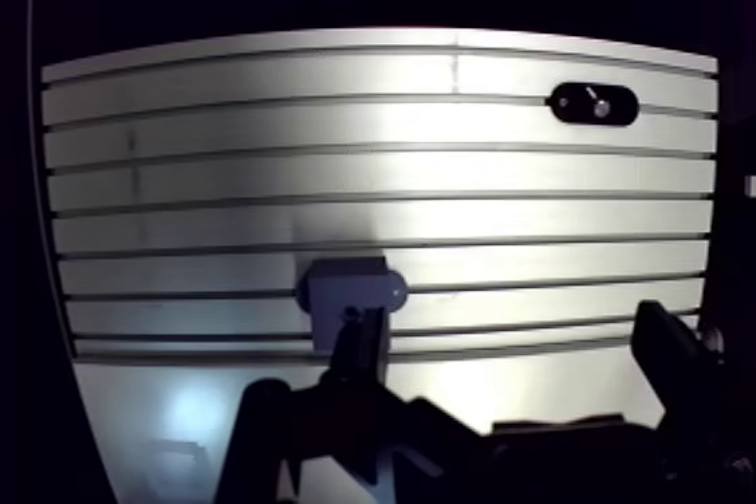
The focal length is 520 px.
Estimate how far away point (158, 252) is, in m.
0.512
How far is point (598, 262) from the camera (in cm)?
56.6
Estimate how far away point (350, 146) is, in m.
0.511
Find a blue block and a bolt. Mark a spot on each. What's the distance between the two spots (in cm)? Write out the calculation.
Blue block: pixel (347, 298), depth: about 47.4 cm
Bolt: pixel (602, 105), depth: about 47.3 cm
Difference in the image plane: about 31.1 cm
Depth difference = 47.4 - 47.3 = 0.1 cm
Straight-line distance = sqrt(difference in the image plane^2 + depth difference^2) = sqrt(31.1^2 + 0.1^2) = 31.1 cm
